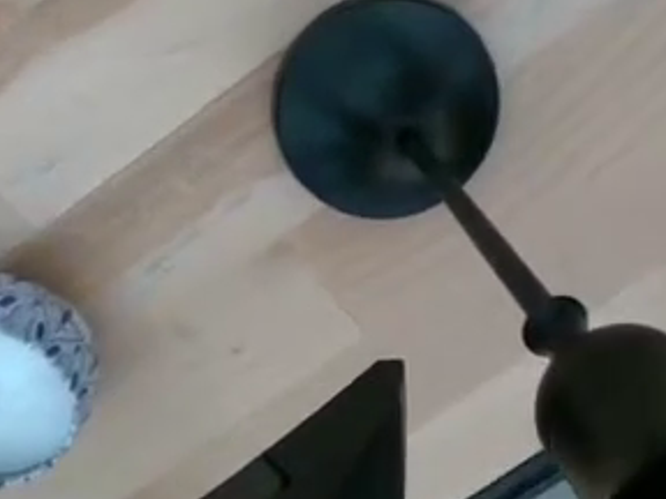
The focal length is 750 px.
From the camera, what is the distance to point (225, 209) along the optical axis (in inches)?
9.45

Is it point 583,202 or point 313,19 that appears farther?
point 583,202

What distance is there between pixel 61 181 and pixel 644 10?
0.600 feet

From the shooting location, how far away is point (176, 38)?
8.55 inches

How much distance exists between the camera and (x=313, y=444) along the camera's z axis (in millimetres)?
78

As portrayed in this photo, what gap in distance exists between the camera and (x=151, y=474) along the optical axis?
0.934 feet

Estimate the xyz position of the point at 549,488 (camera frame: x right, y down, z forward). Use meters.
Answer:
(0.089, 0.099, 0.299)

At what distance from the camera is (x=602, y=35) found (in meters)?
0.221

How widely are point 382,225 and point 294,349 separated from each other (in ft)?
0.182

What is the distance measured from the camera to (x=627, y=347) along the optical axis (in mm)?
82

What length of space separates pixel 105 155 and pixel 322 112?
6.6 centimetres

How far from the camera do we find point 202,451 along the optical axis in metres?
0.281

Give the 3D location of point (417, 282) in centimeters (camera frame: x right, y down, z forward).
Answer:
(2.9, 1.1, 25.5)

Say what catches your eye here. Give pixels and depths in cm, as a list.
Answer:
- small cup (632,416): 7.6 cm

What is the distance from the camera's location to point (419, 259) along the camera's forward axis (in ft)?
0.823

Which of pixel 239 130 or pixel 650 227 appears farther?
pixel 650 227

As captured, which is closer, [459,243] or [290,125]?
[290,125]

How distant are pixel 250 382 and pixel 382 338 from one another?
49 millimetres
